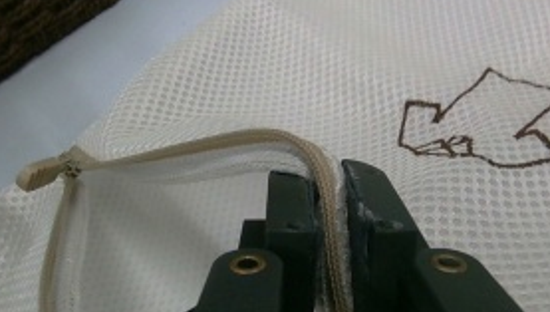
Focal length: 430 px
<question>What's the camera depth reading for the point at (276, 18)? (Unit: cm) Number only.</question>
<answer>22.4</answer>
<question>Find the depth of the point at (98, 42). (Unit: cm) Number only.</question>
<answer>28.8</answer>
<question>From this vantage point, how far off is the point at (525, 32)? (Unit: cm) Number only.</question>
<answer>19.1</answer>
<question>How far is the point at (261, 295) from where the picture was taken? (Unit: cm) Number only.</question>
<answer>6.4</answer>
<question>Can you tell how far the point at (412, 96) is from the camera? (Unit: cm) Number only.</question>
<answer>18.7</answer>
<question>What's the range from the camera to the point at (136, 40)? (Unit: cm) Number only.</question>
<answer>27.7</answer>
<question>Please determine how far apart the point at (98, 42) and the point at (261, 295) are. (Unit: cm) Number only.</question>
<answer>26.6</answer>
